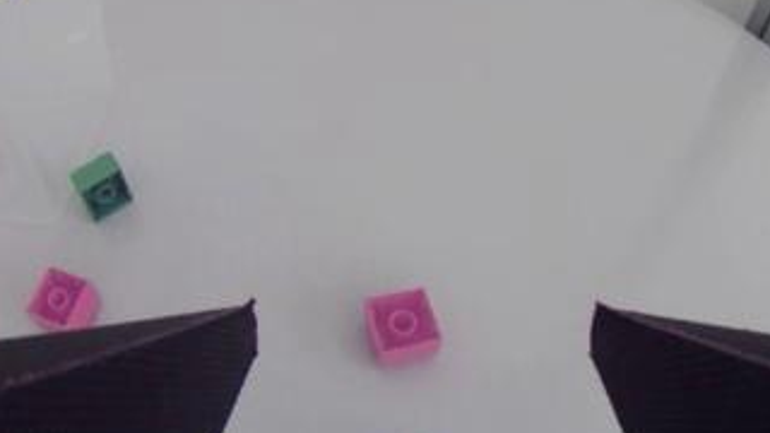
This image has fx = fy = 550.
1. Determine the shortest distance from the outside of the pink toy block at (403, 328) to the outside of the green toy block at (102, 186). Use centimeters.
16.7cm
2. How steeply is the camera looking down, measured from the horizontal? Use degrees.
52 degrees
